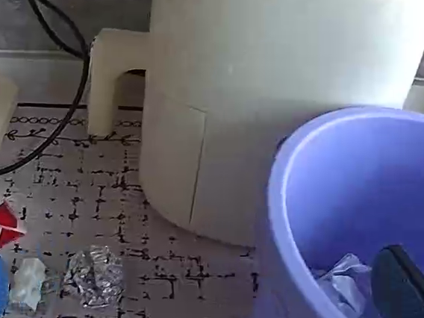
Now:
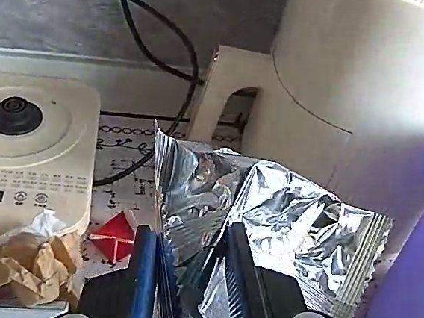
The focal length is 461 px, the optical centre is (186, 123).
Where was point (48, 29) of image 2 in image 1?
out of view
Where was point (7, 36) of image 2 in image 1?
out of view
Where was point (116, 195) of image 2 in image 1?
[14, 184]
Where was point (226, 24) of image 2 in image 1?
[137, 6]
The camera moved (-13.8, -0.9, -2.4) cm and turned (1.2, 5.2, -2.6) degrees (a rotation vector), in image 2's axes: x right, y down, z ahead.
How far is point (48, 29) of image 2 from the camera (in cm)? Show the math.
Same point in image 1: out of view, so can't triangulate
Depth by eye ≈ 49.1 cm
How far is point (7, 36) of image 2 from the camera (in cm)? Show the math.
Same point in image 1: out of view, so can't triangulate
Depth by eye ≈ 49.0 cm
